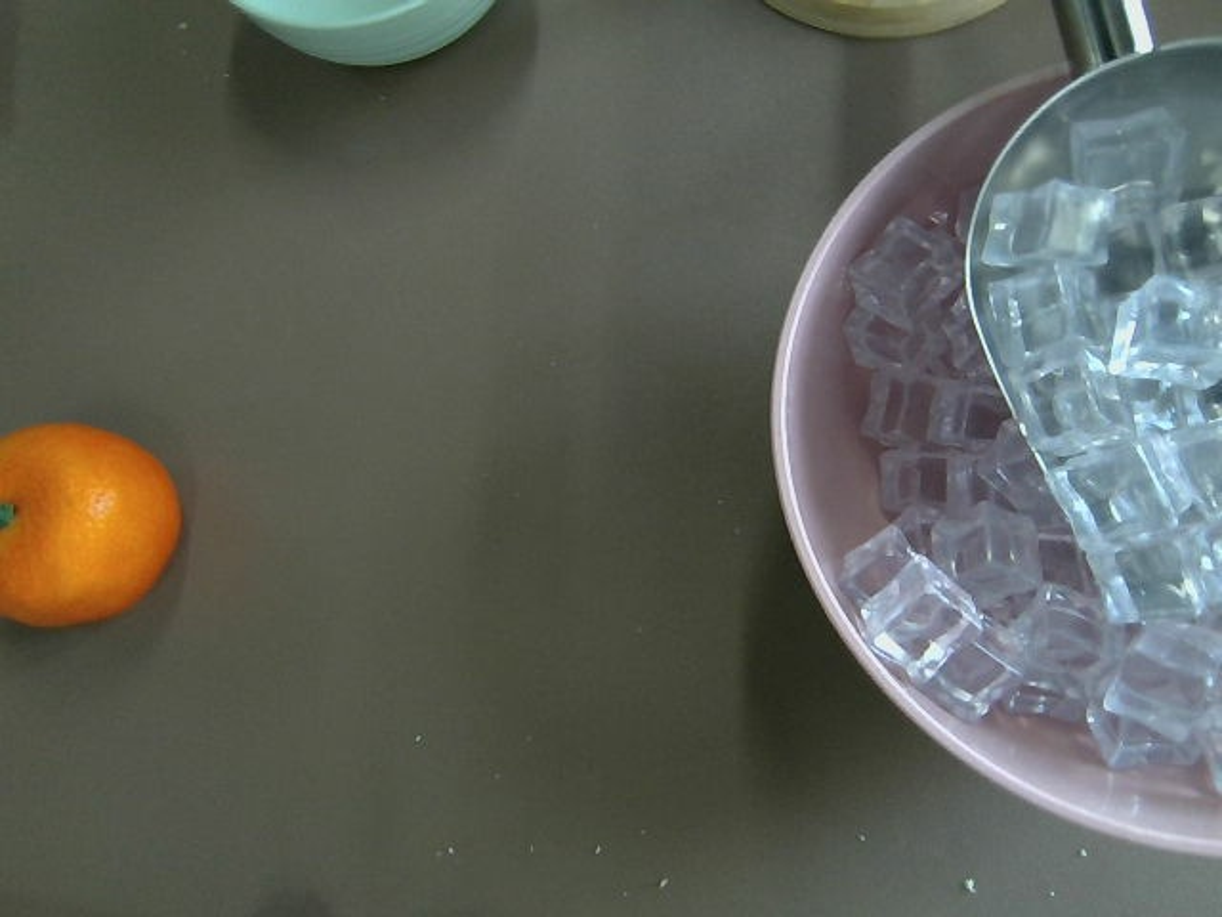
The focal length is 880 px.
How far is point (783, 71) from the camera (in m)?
0.356
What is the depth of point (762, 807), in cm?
29.9
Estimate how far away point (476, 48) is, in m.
0.375
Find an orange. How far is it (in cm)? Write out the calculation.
Pixel: (83, 526)
Edge pixels: (91, 426), (91, 621)
Size in the image = 621 - 426 = 195 px
True size ≈ 6.9 cm
Distance = focal length · true size / size in the image = 880 · 6.9 / 195 = 31.1 cm
